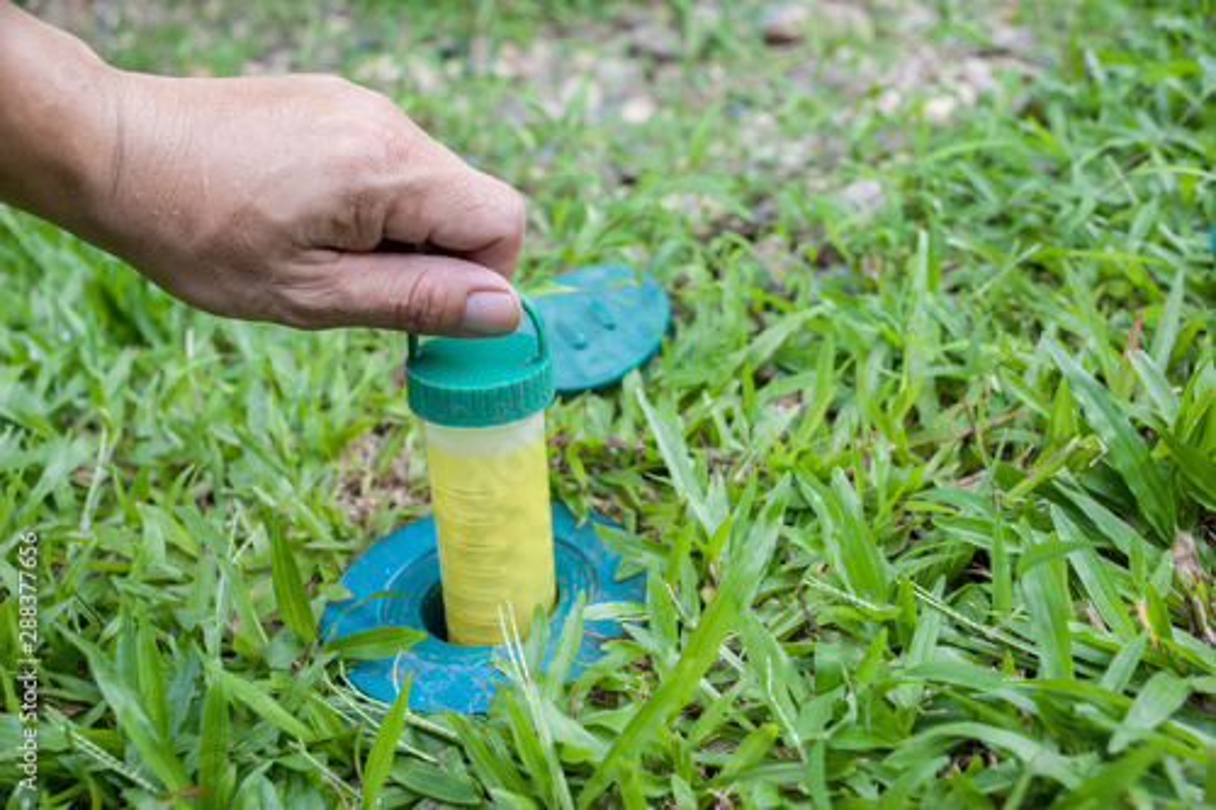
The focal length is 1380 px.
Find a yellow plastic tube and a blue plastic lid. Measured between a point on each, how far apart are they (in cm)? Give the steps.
Yellow plastic tube: at (492, 526), depth ≈ 52.9 cm
Blue plastic lid: at (601, 324), depth ≈ 70.6 cm
Difference across the image ≈ 9.7 cm
Depth difference = 70.6 - 52.9 = 17.7 cm
Straight-line distance = sqrt(difference across the image^2 + depth difference^2) = sqrt(9.7^2 + 17.7^2) = 20.2 cm
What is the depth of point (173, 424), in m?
0.685
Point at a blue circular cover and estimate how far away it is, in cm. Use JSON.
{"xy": [424, 594], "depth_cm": 57.8}
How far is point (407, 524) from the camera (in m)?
0.619
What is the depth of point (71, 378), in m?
0.722
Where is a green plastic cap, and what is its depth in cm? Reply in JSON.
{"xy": [480, 378], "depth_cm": 49.3}
